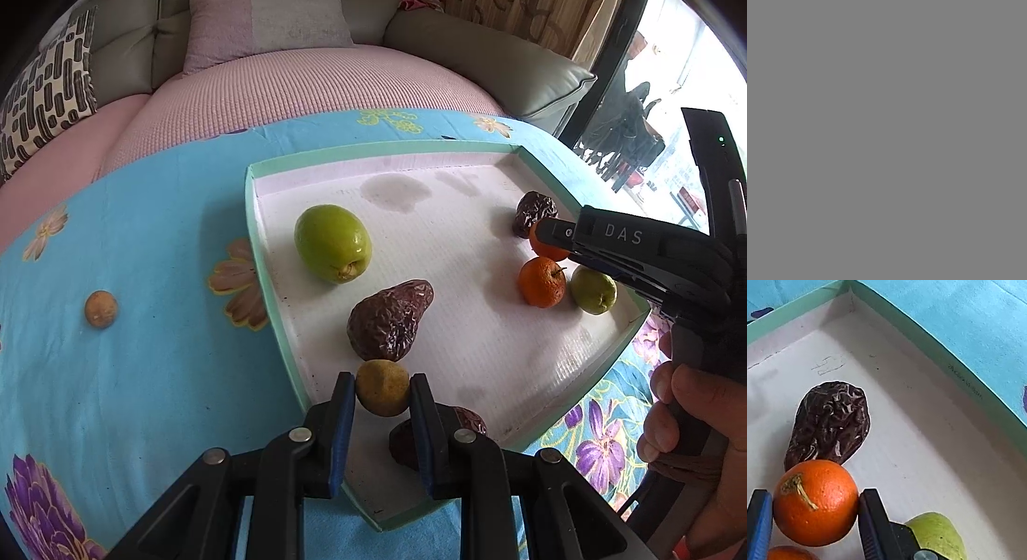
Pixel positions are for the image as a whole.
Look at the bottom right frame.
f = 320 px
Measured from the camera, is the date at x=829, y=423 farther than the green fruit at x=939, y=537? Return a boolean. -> True
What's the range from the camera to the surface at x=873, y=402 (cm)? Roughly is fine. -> 18 centimeters
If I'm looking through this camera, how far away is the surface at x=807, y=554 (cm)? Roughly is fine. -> 12 centimeters
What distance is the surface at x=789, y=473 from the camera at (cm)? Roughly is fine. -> 12 centimeters
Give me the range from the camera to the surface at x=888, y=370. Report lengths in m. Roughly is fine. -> 0.20 meters
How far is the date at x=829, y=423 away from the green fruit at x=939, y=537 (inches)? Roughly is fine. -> 3 inches
